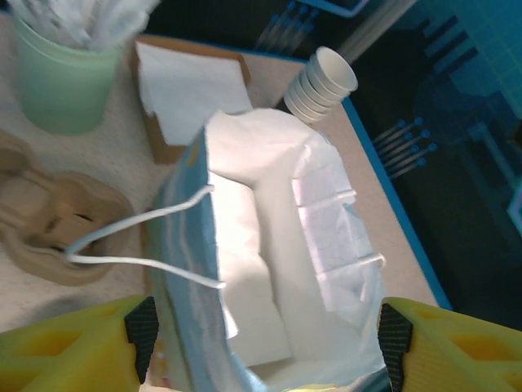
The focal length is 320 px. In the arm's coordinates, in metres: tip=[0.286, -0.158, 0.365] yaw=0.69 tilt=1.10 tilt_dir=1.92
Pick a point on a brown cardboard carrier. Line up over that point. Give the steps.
Brown cardboard carrier: at (47, 210)
Going straight down, the gripper lands at: (93, 357)
Offset right in the image ≈ -0.087 m
Offset up in the image ≈ 0.134 m
Image right, in the arm's axes = (cos(yaw), sin(yaw)) = (cos(0.69), sin(0.69)) = (0.771, 0.637)
Image up, in the arm's axes = (-sin(yaw), cos(yaw)) = (-0.637, 0.771)
Move = offset right × image right + offset up × image up = -0.087 × (0.771, 0.637) + 0.134 × (-0.637, 0.771) = (-0.152, 0.048) m
Target = tip + move = (0.286, -0.158) + (-0.152, 0.048) = (0.134, -0.110) m
Distance to move = √((-0.152)² + 0.048²) = 0.159 m
Lined up before the move (within 0.02 m)? 0.159 ≥ 0.02, so no
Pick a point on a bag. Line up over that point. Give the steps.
Bag: at (320, 257)
Going straight down, the gripper lands at: (93, 357)
Offset right in the image ≈ 0.145 m
Offset up in the image ≈ 0.081 m
Image right, in the arm's axes = (cos(yaw), sin(yaw)) = (cos(0.69), sin(0.69)) = (0.771, 0.637)
Image up, in the arm's axes = (-sin(yaw), cos(yaw)) = (-0.637, 0.771)
Move = offset right × image right + offset up × image up = 0.145 × (0.771, 0.637) + 0.081 × (-0.637, 0.771) = (0.060, 0.155) m
Target = tip + move = (0.286, -0.158) + (0.060, 0.155) = (0.346, -0.003) m
Distance to move = √(0.060² + 0.155²) = 0.166 m
Lined up before the move (within 0.02 m)? 0.166 ≥ 0.02, so no
